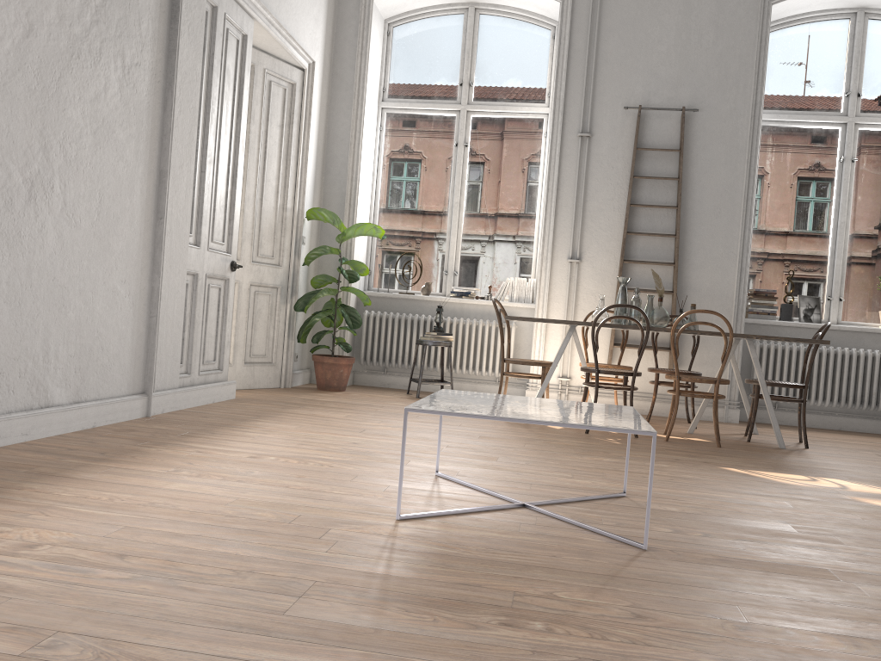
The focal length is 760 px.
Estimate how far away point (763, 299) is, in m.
7.124
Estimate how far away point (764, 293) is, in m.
7.124
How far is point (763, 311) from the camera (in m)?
7.115
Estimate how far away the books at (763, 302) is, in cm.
714.0
